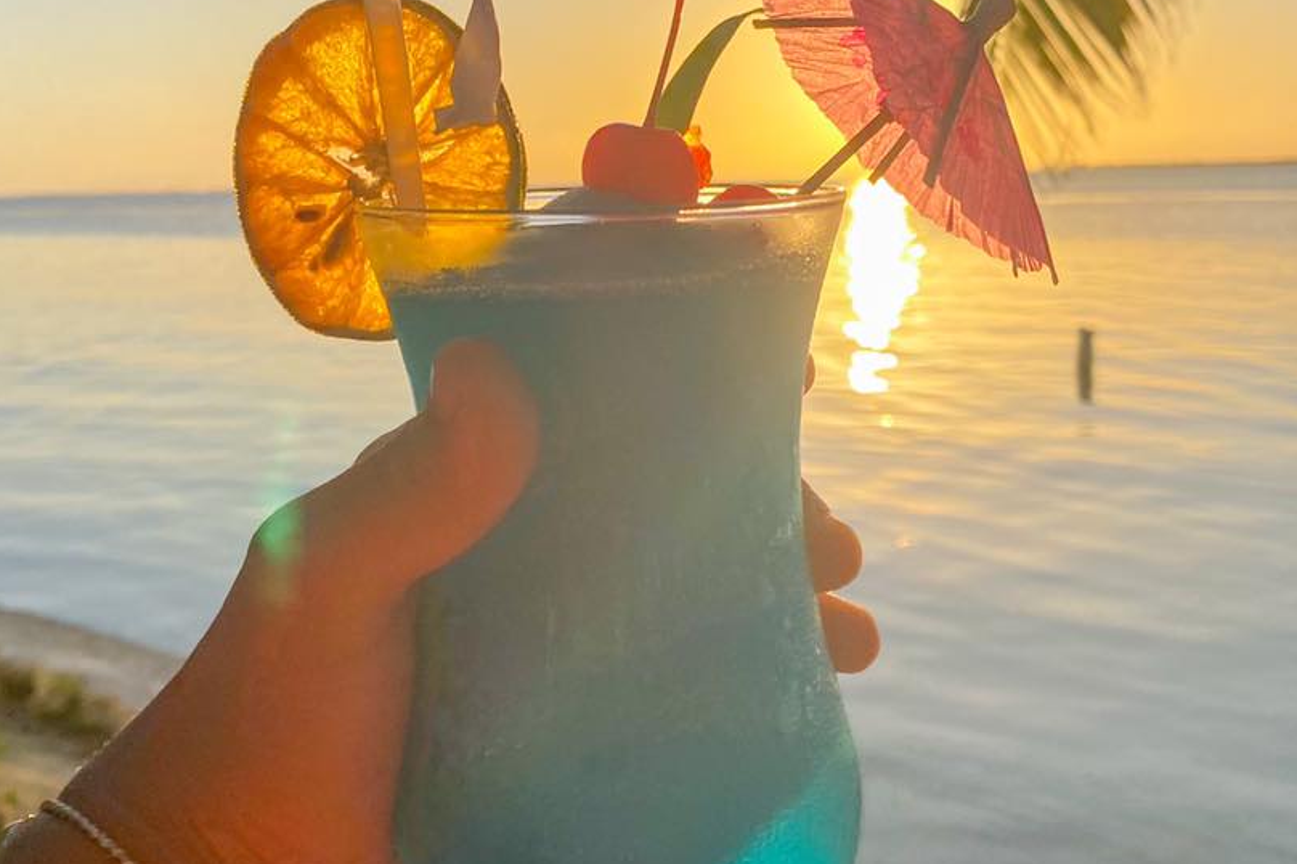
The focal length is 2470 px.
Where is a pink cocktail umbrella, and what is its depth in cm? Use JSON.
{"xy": [902, 87], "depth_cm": 40.0}
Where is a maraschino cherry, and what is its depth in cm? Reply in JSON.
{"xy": [647, 145], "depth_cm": 40.3}
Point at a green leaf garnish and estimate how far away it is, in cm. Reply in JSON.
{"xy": [695, 76], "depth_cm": 42.0}
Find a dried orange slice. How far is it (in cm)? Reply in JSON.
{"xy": [347, 159], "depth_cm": 44.4}
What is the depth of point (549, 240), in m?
0.392
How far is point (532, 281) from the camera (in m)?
0.396
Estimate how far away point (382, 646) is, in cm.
42.6
